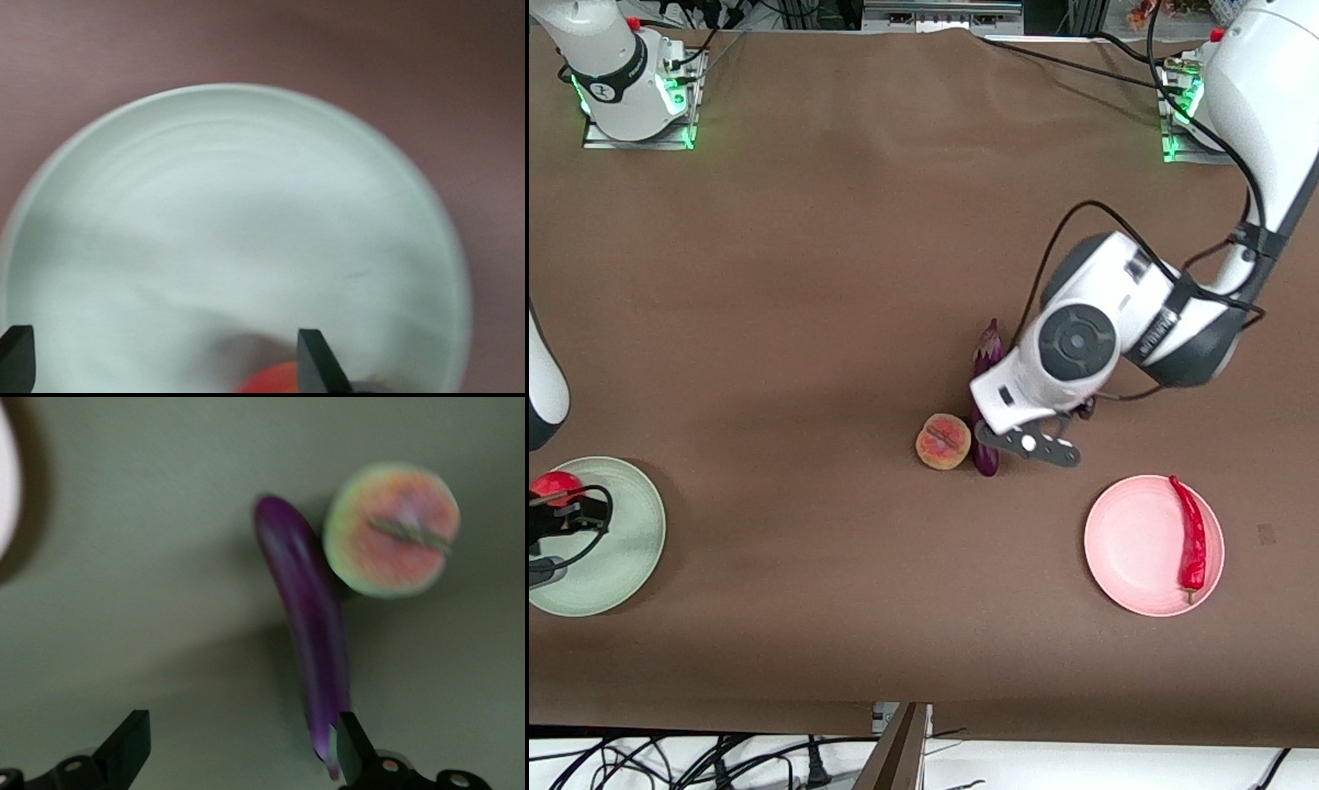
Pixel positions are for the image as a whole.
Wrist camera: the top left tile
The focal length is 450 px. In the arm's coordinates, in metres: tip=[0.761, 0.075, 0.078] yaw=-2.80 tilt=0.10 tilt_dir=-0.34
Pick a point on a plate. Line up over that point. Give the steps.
Plate: at (220, 221)
Where the gripper would land: (188, 279)
Error right in the image ≈ 0.016 m
Error up in the image ≈ 0.031 m
Image right, in the arm's axes = (cos(yaw), sin(yaw)) = (cos(-2.80), sin(-2.80)) = (-0.942, -0.335)
Image up, in the arm's axes = (-sin(yaw), cos(yaw)) = (0.335, -0.942)
Move = error right × image right + error up × image up = 0.016 × (-0.942, -0.335) + 0.031 × (0.335, -0.942) = (-0.005, -0.035) m
New position = tip + move = (0.761, 0.075) + (-0.005, -0.035) = (0.756, 0.040) m
Distance to move = √((-0.005)² + (-0.035)²) = 0.035 m
Lined up before the move (within 0.02 m)? 0.035 ≥ 0.02, so no
